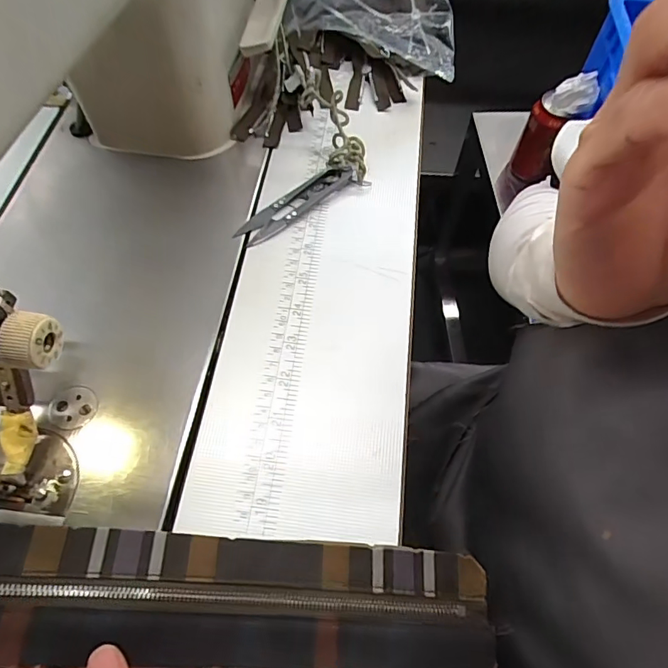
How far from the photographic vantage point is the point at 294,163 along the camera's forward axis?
0.391 m

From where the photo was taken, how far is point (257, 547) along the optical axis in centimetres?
24.9

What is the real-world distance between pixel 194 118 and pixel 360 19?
20.0 cm

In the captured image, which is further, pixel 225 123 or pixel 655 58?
pixel 225 123

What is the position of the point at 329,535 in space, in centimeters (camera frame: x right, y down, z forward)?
(-0.2, 10.7, 25.8)

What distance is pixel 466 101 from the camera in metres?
1.196

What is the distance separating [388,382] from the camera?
30.3cm

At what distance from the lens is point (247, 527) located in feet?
0.850

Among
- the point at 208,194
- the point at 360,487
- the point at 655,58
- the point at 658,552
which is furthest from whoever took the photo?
the point at 208,194

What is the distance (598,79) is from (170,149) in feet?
1.868

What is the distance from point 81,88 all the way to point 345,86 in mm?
221

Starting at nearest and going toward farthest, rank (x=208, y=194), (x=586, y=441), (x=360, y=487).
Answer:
1. (x=586, y=441)
2. (x=360, y=487)
3. (x=208, y=194)

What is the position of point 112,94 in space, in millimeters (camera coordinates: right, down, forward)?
(-156, -169, 344)

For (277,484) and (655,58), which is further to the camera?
(277,484)

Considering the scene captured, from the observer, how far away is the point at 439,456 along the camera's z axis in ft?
1.470

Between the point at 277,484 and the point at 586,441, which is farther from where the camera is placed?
the point at 277,484

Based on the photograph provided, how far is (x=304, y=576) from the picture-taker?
24.6 cm

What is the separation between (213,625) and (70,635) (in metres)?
0.060

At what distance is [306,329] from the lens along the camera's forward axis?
31.8cm

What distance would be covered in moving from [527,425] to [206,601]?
0.182 m

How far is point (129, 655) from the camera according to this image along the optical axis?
0.691 ft

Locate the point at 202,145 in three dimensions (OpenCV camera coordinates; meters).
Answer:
(-0.104, -0.149, 0.383)

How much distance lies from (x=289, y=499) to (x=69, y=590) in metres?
0.109
